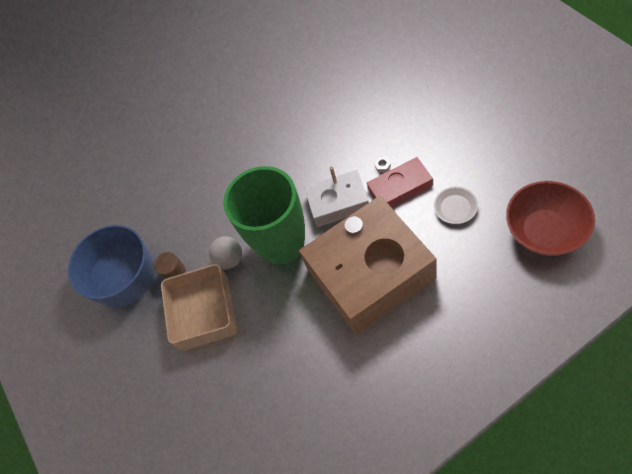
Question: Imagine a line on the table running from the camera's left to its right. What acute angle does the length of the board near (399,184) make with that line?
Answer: 26°

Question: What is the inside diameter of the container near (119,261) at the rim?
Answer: 10.0cm

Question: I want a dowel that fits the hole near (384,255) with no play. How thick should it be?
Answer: 4.6cm

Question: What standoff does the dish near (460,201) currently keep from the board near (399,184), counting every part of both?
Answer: 1.7cm

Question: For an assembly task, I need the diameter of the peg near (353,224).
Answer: 2.1cm

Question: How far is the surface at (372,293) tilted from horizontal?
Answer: 0°

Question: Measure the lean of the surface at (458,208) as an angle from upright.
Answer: 90°

